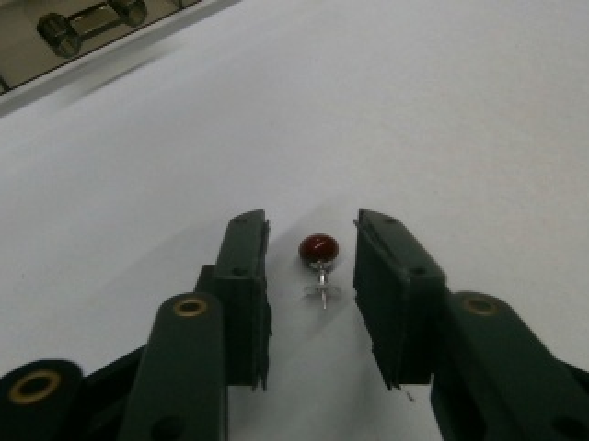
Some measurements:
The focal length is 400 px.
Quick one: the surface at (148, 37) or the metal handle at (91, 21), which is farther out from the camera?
surface at (148, 37)
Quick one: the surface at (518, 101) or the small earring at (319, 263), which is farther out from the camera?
surface at (518, 101)
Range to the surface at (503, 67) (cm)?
16.4
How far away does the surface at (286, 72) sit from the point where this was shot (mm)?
153
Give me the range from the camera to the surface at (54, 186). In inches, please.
4.8
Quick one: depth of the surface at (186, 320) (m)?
0.064
